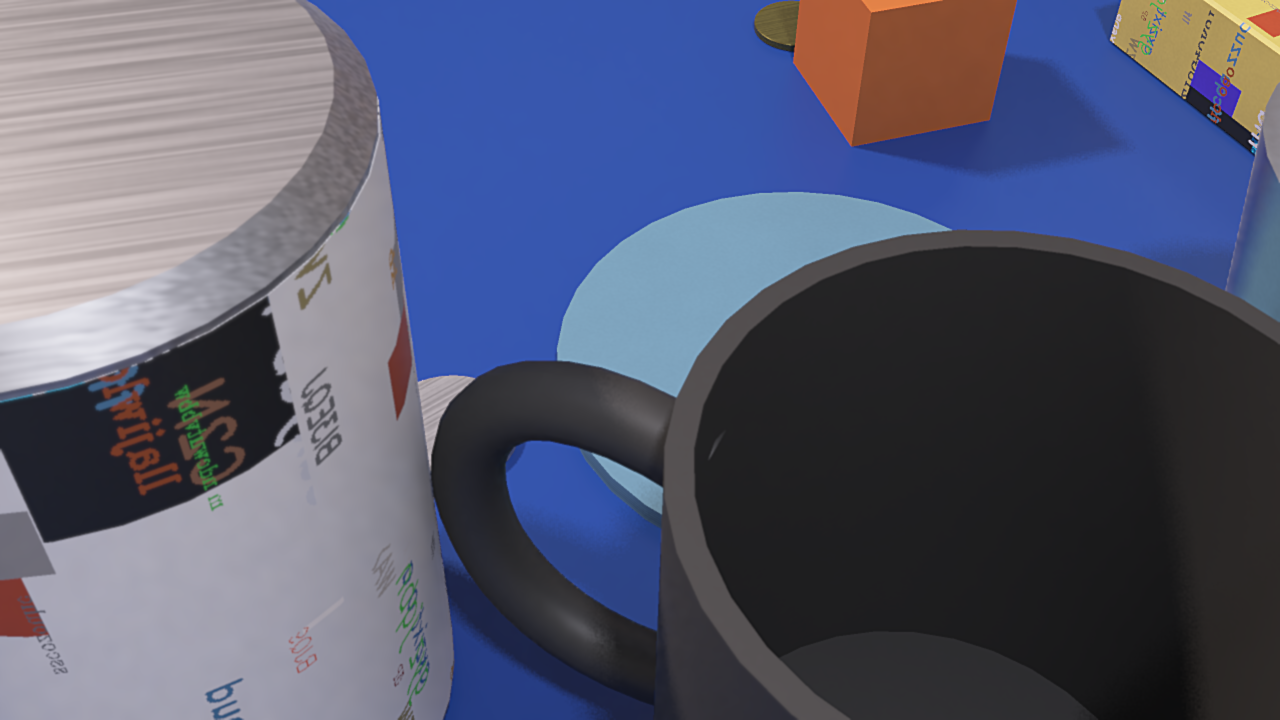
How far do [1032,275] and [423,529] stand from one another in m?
0.083

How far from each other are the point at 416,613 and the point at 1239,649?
10.5 centimetres

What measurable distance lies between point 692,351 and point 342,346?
0.425 feet

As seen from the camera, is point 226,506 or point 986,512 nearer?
point 226,506

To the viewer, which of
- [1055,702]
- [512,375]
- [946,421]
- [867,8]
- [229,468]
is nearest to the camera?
[229,468]

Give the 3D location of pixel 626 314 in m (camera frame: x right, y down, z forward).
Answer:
(-0.003, -0.009, 0.278)

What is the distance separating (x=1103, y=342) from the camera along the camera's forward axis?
176 mm

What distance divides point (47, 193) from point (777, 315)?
77mm

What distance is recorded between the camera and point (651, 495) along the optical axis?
0.246 metres

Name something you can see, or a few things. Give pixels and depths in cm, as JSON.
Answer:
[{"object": "mug", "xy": [921, 494], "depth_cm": 20.3}]

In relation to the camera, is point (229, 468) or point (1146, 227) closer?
point (229, 468)

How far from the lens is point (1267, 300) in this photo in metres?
0.199

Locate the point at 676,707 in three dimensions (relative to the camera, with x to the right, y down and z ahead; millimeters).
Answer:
(4, 37, 154)

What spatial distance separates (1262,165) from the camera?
0.642ft

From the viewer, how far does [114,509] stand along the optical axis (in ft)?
0.448

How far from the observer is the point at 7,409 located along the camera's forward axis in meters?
0.124

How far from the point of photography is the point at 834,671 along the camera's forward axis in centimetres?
22.3

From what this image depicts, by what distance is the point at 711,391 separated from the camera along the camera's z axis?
0.154 m
